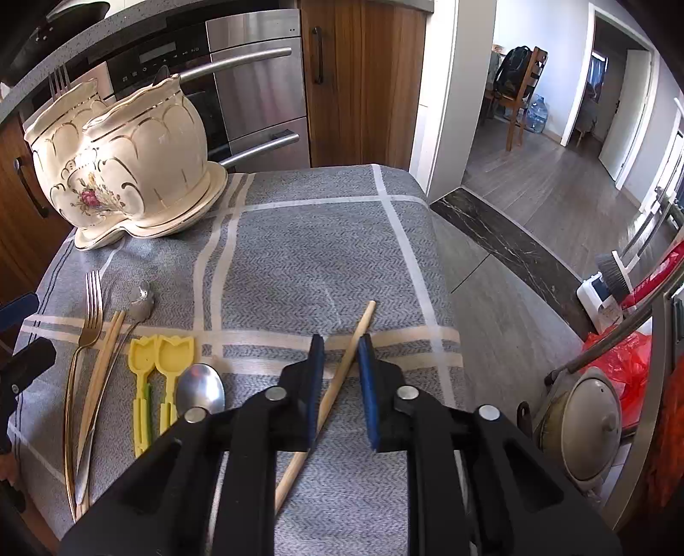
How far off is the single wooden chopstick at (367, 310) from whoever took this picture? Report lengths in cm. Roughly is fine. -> 14 cm or so.
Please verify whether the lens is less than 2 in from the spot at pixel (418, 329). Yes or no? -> No.
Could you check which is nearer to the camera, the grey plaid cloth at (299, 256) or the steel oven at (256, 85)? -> The grey plaid cloth is closer.
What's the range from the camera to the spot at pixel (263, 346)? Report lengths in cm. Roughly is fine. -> That's 13 cm.
